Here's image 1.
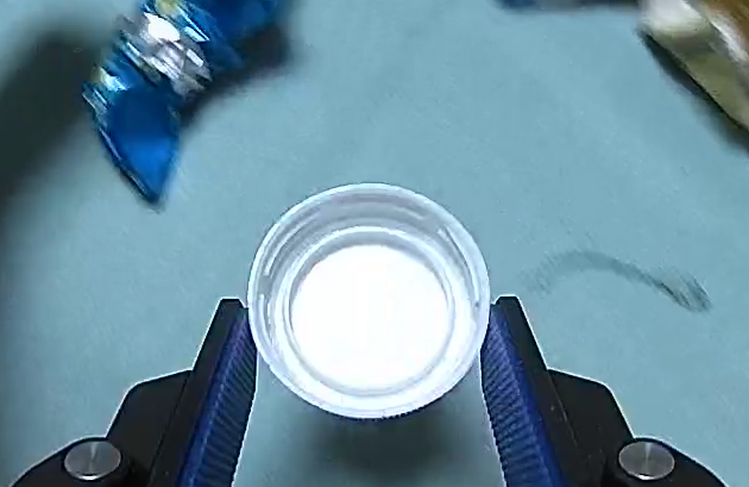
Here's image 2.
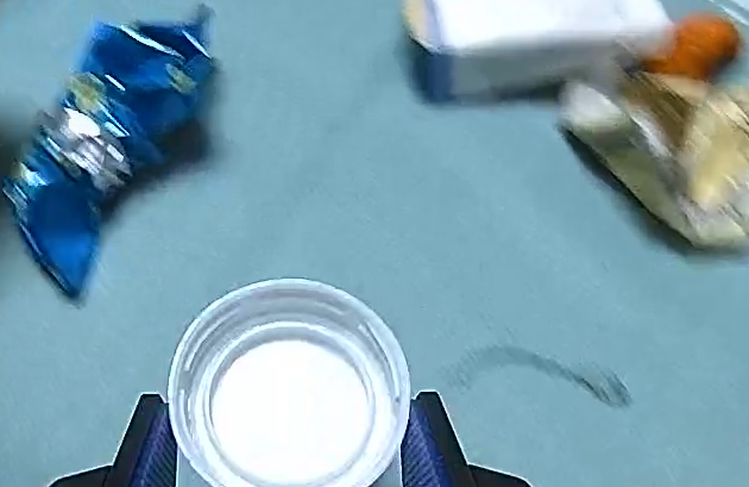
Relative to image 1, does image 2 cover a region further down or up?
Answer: up
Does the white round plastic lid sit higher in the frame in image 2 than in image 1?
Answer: no
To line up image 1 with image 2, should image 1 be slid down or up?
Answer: down
